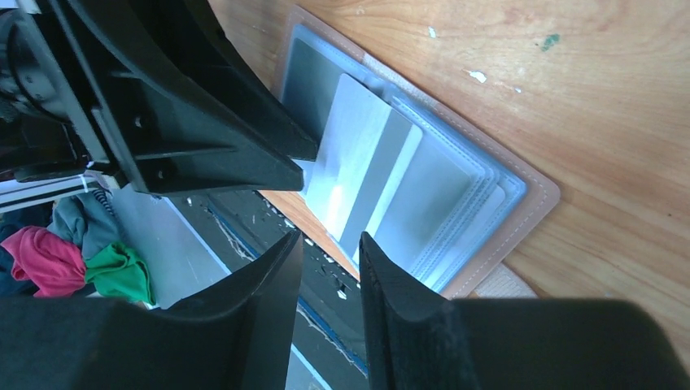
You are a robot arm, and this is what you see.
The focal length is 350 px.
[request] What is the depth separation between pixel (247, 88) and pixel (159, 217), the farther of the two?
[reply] Approximately 31.0 cm.
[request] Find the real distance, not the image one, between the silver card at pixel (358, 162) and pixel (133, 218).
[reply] Approximately 57.6 cm.
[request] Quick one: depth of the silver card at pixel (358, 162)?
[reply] Approximately 17.3 cm.
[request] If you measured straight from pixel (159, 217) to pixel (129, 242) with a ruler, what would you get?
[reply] Approximately 25.9 cm.
